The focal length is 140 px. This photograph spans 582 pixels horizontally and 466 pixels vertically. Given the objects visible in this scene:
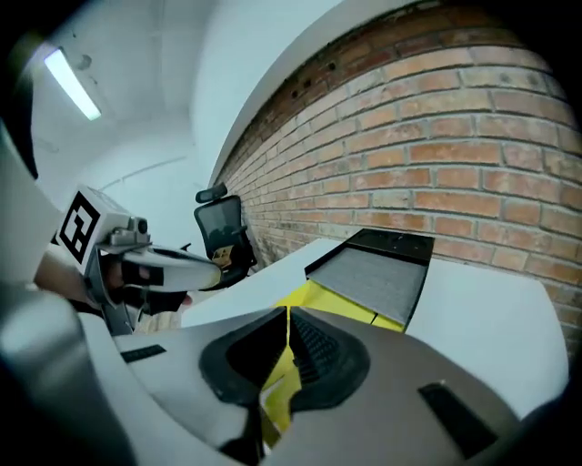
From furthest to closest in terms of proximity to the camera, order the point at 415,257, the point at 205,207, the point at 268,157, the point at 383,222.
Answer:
the point at 205,207
the point at 268,157
the point at 383,222
the point at 415,257

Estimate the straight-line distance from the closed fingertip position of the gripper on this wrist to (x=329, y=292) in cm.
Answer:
21.1

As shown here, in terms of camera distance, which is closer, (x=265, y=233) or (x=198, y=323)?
(x=198, y=323)

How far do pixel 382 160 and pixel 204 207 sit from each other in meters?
1.461

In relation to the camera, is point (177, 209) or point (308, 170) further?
point (177, 209)

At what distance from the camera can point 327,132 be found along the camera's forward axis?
1.288 feet

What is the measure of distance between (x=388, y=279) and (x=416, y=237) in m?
0.163

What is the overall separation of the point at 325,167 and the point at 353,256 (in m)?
0.344

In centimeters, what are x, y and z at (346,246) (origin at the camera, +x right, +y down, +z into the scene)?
(13.9, 2.1, 33.8)

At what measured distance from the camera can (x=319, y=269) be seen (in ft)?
0.935

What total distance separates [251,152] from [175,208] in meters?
2.028

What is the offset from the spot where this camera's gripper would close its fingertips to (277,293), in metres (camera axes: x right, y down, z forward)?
(-0.029, 0.090, 0.234)

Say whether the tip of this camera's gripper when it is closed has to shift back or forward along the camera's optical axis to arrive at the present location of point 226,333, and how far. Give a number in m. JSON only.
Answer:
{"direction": "back", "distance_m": 0.048}

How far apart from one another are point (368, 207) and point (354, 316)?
32.6 cm

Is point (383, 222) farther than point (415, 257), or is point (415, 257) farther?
point (383, 222)

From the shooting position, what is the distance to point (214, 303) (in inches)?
13.40

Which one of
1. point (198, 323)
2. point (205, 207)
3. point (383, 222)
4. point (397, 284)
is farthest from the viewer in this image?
point (205, 207)

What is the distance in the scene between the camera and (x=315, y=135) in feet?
1.422

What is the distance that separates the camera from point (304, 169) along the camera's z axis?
547 mm

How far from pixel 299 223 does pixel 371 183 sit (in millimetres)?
408

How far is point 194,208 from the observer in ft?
6.861

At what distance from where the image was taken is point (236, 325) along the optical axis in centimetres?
7.1

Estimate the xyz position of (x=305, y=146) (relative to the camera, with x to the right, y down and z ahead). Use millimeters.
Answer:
(53, -365, 490)

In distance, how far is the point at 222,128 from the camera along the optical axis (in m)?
0.712

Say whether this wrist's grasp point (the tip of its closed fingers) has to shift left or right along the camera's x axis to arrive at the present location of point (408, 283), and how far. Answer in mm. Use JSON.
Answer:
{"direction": "right", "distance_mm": 198}

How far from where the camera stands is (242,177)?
3.520 ft

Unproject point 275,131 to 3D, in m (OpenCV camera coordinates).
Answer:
(-0.077, -0.522, 0.572)
